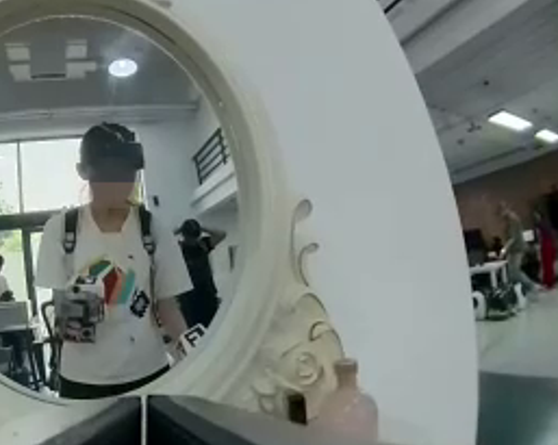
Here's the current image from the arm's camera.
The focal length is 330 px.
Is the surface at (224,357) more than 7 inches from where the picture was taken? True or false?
True.

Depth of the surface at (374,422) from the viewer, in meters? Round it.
0.40 meters.

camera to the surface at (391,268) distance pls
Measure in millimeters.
623 millimeters.

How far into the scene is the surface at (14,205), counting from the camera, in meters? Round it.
0.30 meters.

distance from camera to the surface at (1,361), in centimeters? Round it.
25 centimeters.

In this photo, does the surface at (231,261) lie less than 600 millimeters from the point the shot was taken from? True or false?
True.

